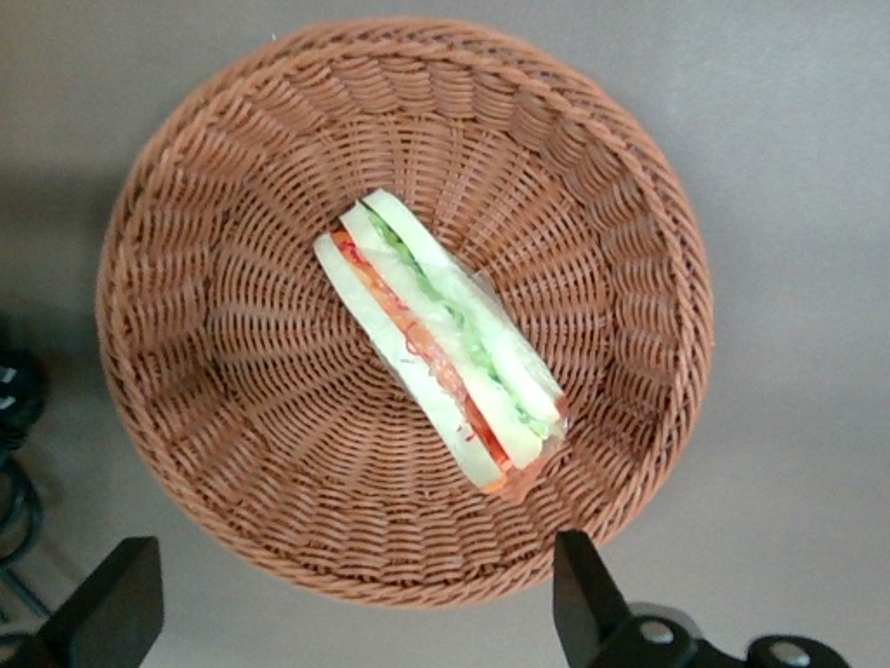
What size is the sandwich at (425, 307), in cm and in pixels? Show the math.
Real span: about 15.1 cm
Edges: (354, 207), (541, 470)
Apparent span = sqrt((541 - 354)^2 + (470 - 207)^2) = 323 px
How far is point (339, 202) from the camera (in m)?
0.34
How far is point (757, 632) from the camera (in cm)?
42.4
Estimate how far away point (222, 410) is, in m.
0.37
